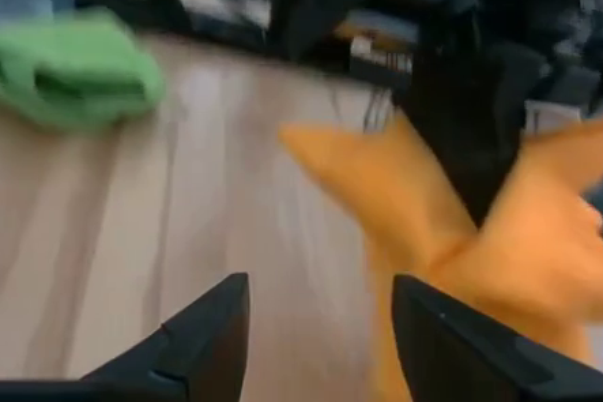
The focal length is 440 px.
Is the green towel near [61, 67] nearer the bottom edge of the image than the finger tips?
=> No.
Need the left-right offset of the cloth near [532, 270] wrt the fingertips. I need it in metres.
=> Around 0.081 m to the right.
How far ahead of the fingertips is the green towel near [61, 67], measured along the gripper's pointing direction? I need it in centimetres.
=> Something like 25.9 cm.
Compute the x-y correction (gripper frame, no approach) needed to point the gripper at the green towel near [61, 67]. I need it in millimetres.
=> You'd move 179 mm to the left and 42 mm up.
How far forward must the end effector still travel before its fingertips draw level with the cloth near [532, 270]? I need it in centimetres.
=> About 4.6 cm.
